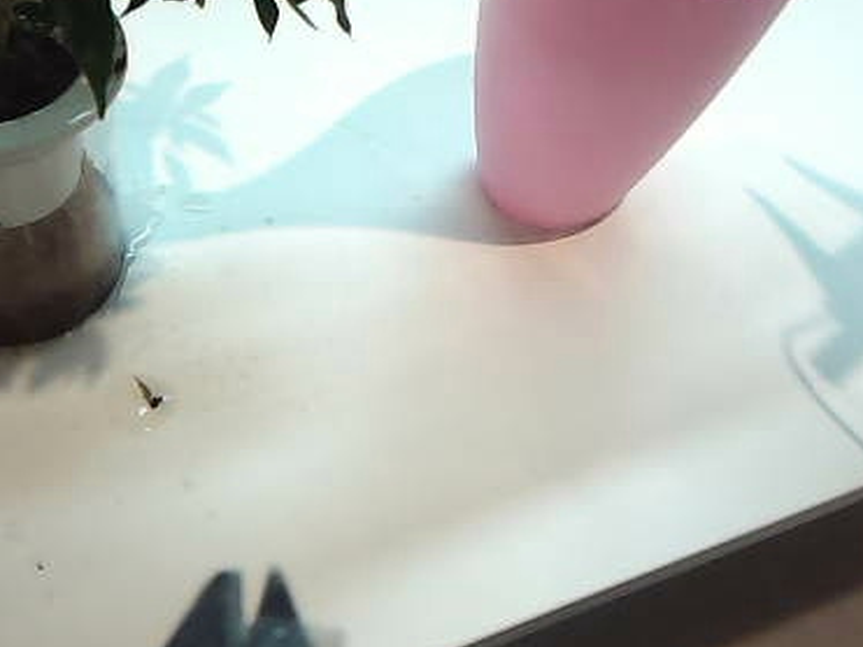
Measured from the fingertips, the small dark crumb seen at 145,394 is 39.2 cm away.
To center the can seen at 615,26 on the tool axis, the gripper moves 11.2 cm right and 6.9 cm down.
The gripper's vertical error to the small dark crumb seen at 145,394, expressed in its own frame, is 23.0 cm down.
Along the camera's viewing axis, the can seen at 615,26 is 42.6 cm out.
